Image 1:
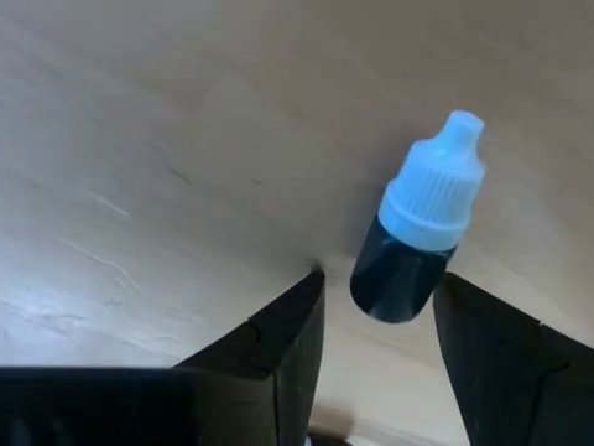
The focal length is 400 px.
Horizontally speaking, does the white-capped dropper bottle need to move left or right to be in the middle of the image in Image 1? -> left
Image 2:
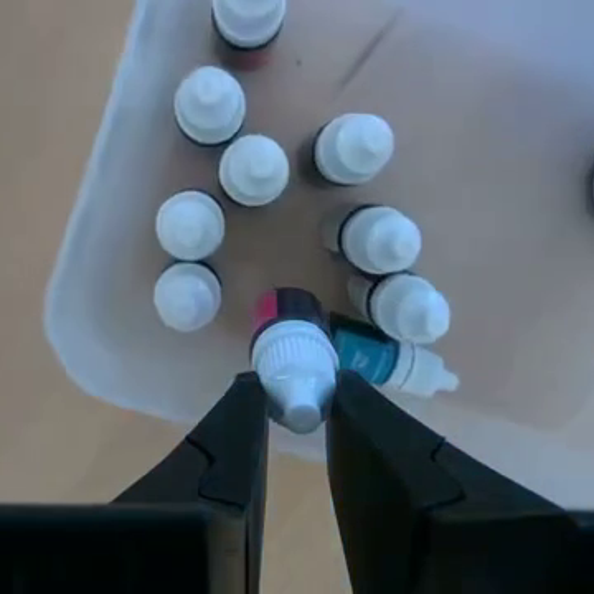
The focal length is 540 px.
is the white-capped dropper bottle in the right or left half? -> left
